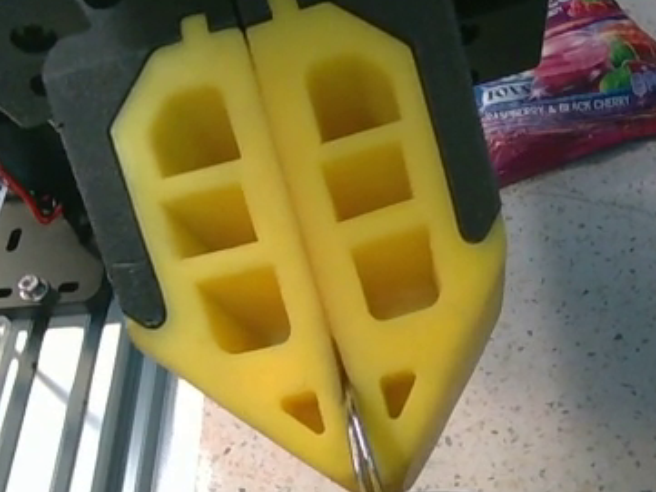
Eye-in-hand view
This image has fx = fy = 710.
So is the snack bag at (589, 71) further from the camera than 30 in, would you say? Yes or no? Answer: no
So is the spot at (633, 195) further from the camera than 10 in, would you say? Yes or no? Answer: yes
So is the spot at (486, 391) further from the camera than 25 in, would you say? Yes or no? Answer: no
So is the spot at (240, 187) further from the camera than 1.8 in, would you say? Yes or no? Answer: yes
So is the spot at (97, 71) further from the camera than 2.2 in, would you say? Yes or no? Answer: yes
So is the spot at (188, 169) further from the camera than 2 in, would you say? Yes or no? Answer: yes
